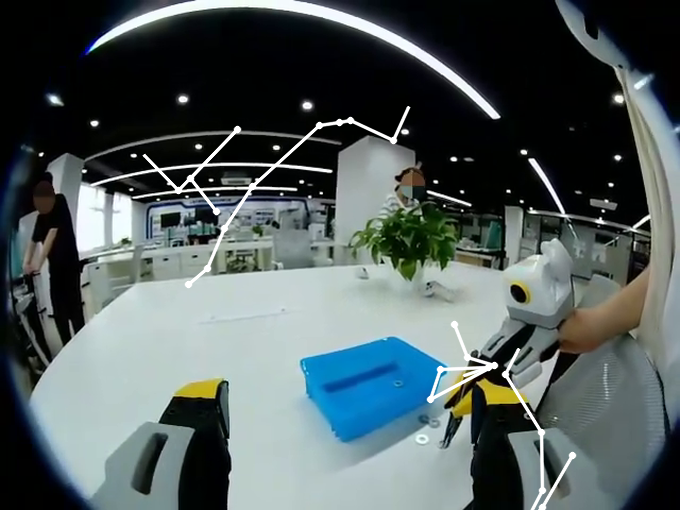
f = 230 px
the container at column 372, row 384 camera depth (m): 0.31
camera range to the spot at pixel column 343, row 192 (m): 3.47
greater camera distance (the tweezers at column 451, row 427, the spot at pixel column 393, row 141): spot at pixel column 393, row 141
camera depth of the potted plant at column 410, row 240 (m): 0.66
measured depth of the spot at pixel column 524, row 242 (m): 4.25
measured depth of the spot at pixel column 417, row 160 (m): 3.70
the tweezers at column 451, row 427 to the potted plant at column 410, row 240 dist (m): 0.56
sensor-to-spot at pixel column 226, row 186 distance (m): 4.51
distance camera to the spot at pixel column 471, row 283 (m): 1.01
